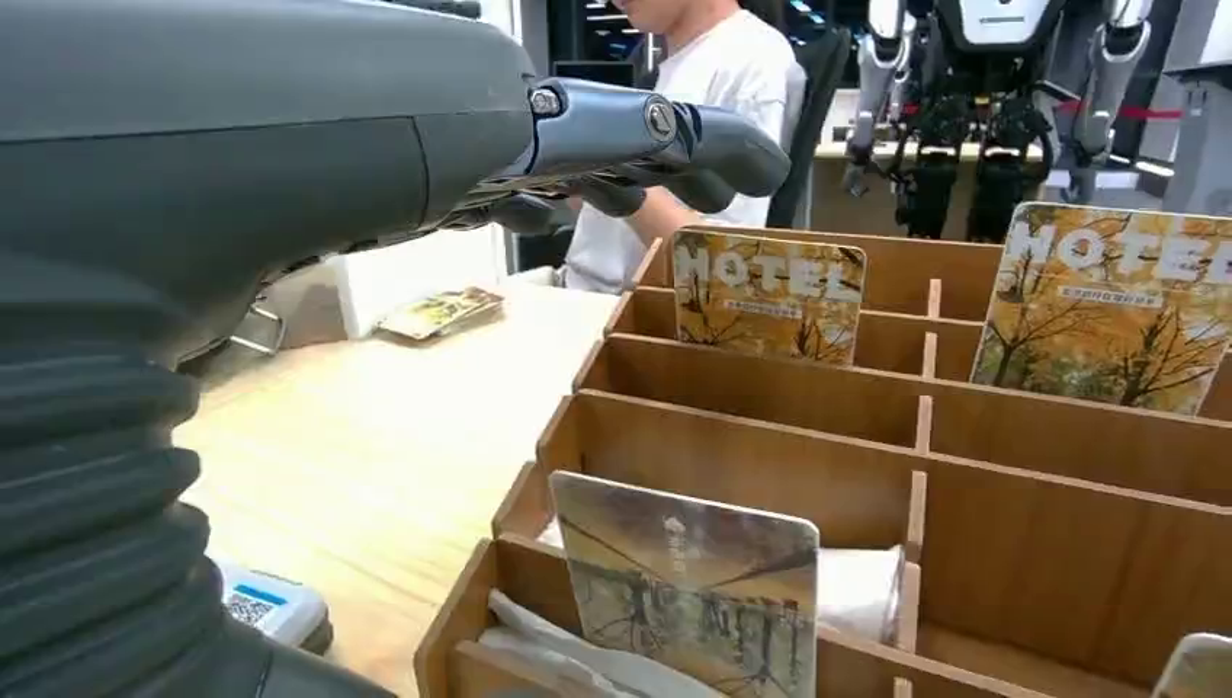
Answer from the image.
> How long do you think the card at pixel (767, 291) is?
A. 27 millimetres
B. 52 millimetres
B
